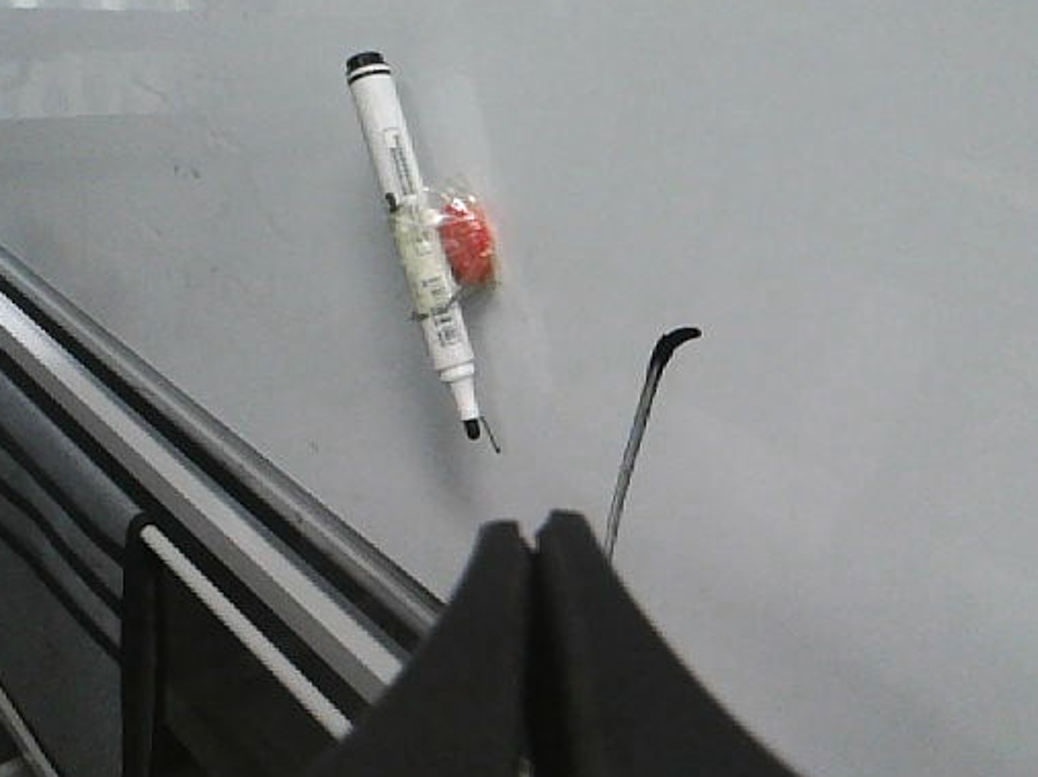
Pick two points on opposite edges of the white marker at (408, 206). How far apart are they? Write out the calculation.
Actual span ≈ 13.6 cm
Opposite edges: (364, 55), (476, 436)
Apparent span = √((476 - 364)² + (436 - 55)²) = 397 px
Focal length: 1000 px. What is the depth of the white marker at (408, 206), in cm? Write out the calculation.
Depth = focal length · actual span / apparent span = 1000 · 13.6 / 397 = 34.3 cm
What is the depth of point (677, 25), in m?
0.278
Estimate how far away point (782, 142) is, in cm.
26.3
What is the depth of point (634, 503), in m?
0.321
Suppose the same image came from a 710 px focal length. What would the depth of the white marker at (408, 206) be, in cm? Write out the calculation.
Depth = focal length · actual span / apparent span = 710 · 13.6 / 397 = 24.3 cm
